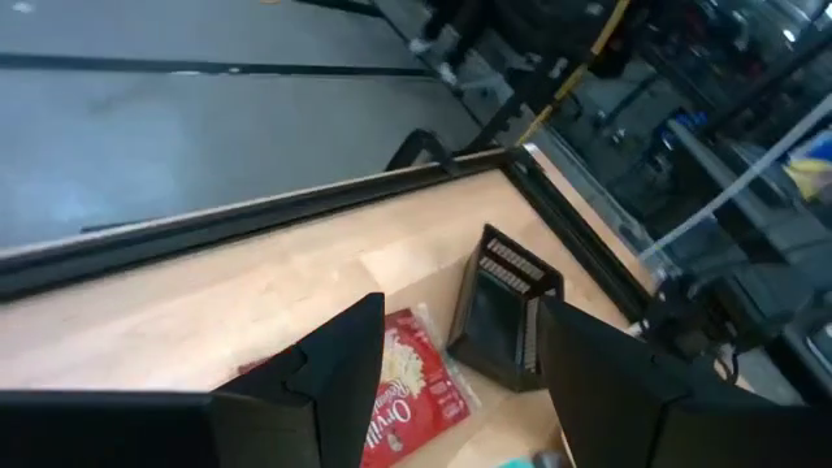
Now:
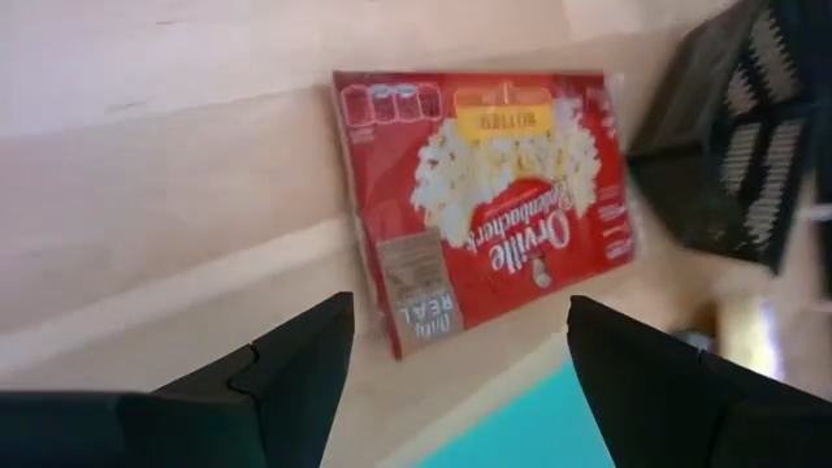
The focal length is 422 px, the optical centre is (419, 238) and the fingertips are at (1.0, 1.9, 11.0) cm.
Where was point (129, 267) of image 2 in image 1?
out of view
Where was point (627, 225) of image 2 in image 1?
[456, 392]
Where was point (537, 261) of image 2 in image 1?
[390, 435]
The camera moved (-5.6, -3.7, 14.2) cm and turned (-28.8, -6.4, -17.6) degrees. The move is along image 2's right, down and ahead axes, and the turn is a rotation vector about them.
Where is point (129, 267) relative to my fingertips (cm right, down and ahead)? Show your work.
In image 1: out of view, so can't triangulate
Estimated depth ≈ 12.0 cm
Right of the camera ≈ -8.4 cm
Down from the camera ≈ 0.8 cm
From the fingertips = (right, down, depth) - fingertips = (-8.4, 0.8, 12.0) - (1.0, 1.9, 11.0) = (-9.4, -1.1, 1.0) cm
Between the fingers? no
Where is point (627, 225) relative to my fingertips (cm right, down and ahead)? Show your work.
In image 1: (456, 392)
Lens distortion: small
Without the rotation = (456, 392) rotated by (28.8, 6.4, 17.6) degrees = (487, 188)
Shift in x = 487 - 627 = -140 px
Pixels from centre = 487 - 419 = 68 px
Depth = (focal length * move right - pixels from centre * move ahead) / shift = (422 * (-5.6) - 68 * 14.2) / (-140) = (-2363.2 - 965.6) / (-140) = -3328.8 / (-140) = 23.8 cm
Right of the camera = (x - centre x) * depth / focal length = (627 - 419) * 23.8 / 422 = 11.7 cm
Down from the camera = (y - centre y) * depth / focal length = (225 - 238) * 23.8 / 422 = -0.7 cm
From the fingertips = (right, down, depth) - fingertips = (11.7, -0.7, 23.8) - (1.0, 1.9, 11.0) = (10.7, -2.6, 12.8) cm
Between the fingers? no
